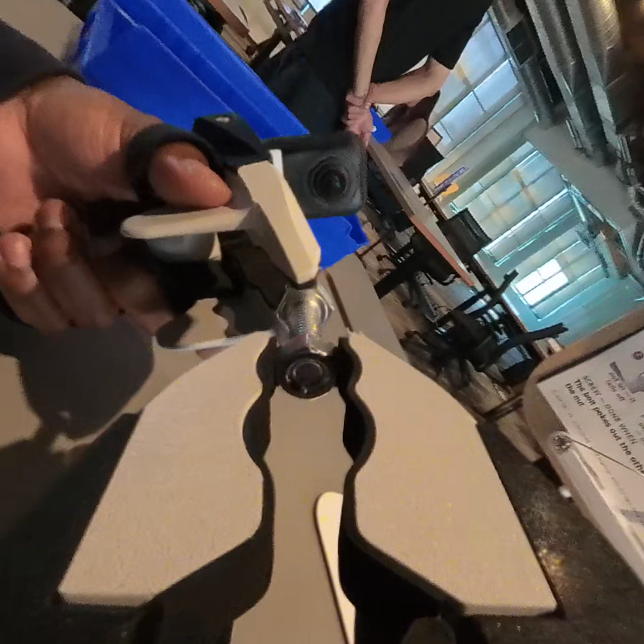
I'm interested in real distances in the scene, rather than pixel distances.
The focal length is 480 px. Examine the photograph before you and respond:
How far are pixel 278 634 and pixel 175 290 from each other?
0.617ft

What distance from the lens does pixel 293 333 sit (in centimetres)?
13.5

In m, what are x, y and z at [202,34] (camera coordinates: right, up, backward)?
(-0.131, 0.302, -0.542)

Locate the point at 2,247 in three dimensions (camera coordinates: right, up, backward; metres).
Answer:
(-0.127, 0.028, -0.188)

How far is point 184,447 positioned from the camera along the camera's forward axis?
8.4cm

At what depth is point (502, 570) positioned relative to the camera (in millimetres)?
66

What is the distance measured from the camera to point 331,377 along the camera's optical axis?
126 mm

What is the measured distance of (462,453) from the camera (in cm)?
8.7

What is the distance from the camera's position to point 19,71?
20.9 cm

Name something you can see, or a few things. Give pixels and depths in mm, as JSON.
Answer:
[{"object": "hexagonal nut", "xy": [306, 374], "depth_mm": 126}]

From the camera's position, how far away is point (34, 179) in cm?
20.3

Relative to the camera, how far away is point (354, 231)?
545 mm

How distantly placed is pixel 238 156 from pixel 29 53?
115 mm
